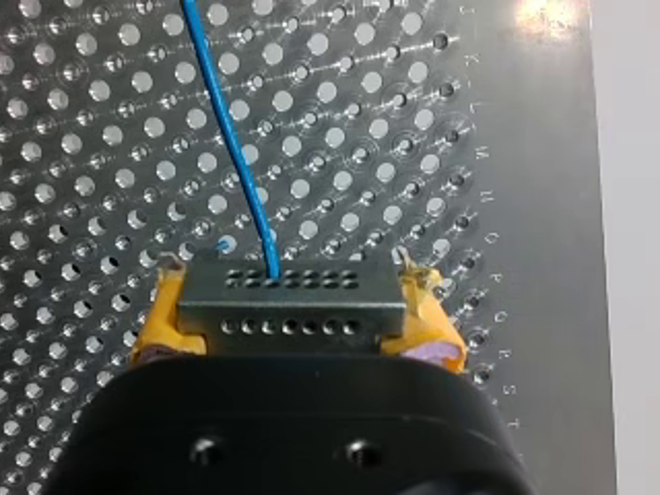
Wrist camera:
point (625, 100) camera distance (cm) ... 28.8
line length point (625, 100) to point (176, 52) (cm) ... 20.2
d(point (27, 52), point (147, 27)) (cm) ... 5.6
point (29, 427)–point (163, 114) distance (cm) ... 18.9
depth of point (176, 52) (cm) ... 27.2
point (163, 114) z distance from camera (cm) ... 28.0
